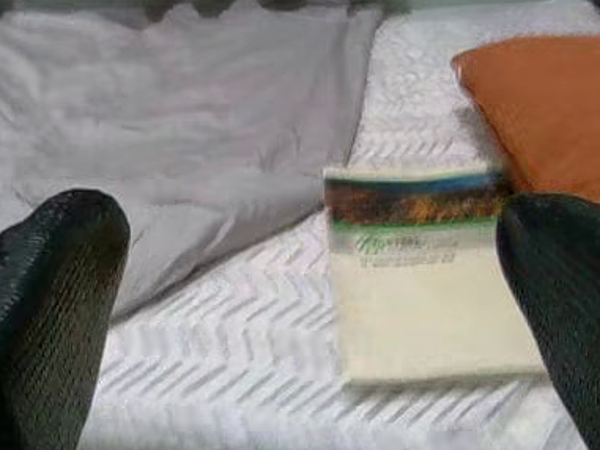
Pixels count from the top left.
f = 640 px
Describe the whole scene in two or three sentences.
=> Two dark, textured gripper fingers reach in from the left and right edges over a white surface with a zigzag pattern. A cream booklet-like item with a dark picture band lies right of center, with a smooth grey cloth or sheet at the upper left. Part of an orange-brown object shows at the upper right.
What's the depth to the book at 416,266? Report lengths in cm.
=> approx. 55 cm
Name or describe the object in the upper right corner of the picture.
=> An orange-brown object, possibly a cushion
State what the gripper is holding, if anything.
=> Nothing appears to be held
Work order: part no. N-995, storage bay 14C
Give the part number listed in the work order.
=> The part number is N-995.
